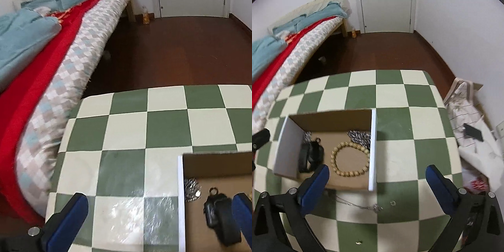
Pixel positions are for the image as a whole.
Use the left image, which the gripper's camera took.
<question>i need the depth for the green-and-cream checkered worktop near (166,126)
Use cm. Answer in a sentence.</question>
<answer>By my estimate, the green-and-cream checkered worktop near (166,126) is 30.3 cm from the camera.</answer>
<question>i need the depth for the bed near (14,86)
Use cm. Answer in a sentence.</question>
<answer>By my estimate, the bed near (14,86) is 46.1 cm from the camera.</answer>
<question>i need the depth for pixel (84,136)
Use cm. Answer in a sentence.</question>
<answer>By my estimate, pixel (84,136) is 33.5 cm from the camera.</answer>
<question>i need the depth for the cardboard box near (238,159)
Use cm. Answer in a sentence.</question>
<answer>By my estimate, the cardboard box near (238,159) is 18.1 cm from the camera.</answer>
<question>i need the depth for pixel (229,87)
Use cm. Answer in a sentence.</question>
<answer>By my estimate, pixel (229,87) is 32.7 cm from the camera.</answer>
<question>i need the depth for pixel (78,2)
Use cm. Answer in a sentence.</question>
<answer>By my estimate, pixel (78,2) is 128.7 cm from the camera.</answer>
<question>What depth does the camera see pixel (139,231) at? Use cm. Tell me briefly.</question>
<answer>The depth of pixel (139,231) is 20.9 cm.</answer>
